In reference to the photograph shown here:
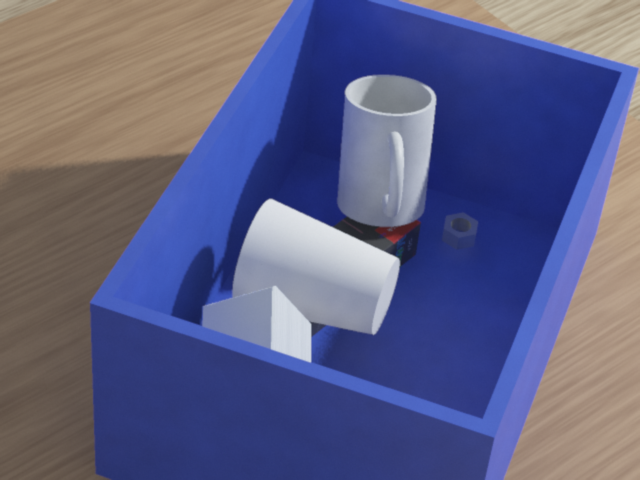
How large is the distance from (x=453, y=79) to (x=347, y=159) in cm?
10.9

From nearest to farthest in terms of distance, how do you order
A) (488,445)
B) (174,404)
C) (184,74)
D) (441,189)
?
(488,445) → (174,404) → (441,189) → (184,74)

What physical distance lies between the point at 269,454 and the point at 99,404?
0.119m

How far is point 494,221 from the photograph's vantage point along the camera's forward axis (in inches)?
53.67

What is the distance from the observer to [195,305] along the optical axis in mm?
1233

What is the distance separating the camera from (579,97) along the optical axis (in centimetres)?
127.1

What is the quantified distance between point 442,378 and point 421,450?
0.224 metres

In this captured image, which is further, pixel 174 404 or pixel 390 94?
pixel 390 94

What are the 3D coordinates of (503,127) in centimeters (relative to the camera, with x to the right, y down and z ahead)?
(14.2, -8.7, 131.6)

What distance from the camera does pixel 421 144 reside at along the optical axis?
125.6 centimetres

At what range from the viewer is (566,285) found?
1200 millimetres

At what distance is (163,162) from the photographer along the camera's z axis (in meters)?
1.390

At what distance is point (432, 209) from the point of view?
136.8 cm

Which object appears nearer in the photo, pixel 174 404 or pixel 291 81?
pixel 174 404

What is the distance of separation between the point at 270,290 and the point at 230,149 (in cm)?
14.8

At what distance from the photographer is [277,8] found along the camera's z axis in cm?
155.1

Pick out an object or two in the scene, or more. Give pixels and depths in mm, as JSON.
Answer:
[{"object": "cup", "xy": [316, 269], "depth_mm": 1166}, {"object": "nut", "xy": [461, 225], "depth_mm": 1349}]

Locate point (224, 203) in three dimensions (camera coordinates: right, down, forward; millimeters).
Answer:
(-69, -26, 1224)
